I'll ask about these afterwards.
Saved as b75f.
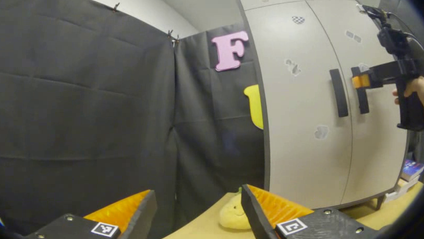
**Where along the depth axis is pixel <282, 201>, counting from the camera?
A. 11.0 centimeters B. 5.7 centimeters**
A

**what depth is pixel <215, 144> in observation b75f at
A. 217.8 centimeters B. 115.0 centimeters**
B

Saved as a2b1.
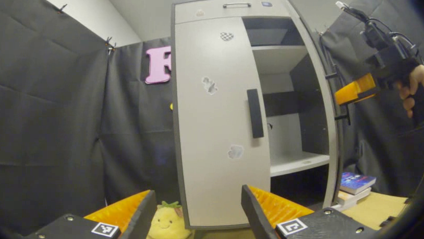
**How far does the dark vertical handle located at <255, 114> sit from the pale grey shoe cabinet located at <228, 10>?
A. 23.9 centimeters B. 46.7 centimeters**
B

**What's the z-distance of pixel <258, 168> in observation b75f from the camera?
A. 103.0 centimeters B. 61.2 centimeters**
A

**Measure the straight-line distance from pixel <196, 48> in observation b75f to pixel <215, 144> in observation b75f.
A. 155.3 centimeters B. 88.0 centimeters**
B

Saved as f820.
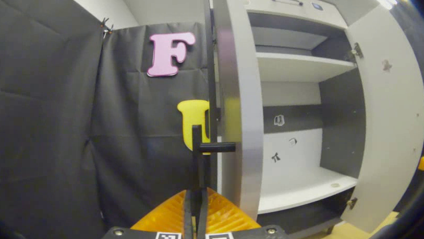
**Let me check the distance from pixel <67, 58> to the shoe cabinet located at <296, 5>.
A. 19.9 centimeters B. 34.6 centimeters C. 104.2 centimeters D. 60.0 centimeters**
C

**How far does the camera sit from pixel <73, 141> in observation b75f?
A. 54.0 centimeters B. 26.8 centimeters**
A

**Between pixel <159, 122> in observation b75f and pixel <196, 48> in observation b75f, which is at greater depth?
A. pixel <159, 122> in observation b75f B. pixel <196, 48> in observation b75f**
B

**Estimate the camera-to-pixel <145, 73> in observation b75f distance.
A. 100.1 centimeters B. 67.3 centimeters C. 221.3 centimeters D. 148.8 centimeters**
A

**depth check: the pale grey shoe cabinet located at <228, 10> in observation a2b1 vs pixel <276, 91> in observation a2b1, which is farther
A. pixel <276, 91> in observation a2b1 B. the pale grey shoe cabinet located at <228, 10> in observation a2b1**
A

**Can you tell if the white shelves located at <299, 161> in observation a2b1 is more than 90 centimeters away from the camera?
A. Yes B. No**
B

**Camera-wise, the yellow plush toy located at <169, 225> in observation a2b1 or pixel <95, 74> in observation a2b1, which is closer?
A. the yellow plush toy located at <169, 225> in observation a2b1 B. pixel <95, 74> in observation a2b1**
A

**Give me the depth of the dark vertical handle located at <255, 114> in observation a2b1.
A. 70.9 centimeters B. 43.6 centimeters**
B

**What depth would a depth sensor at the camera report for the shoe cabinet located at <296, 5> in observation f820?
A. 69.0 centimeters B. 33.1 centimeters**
B

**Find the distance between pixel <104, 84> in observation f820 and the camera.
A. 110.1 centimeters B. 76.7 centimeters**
B

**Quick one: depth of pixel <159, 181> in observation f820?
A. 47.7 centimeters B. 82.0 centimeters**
B

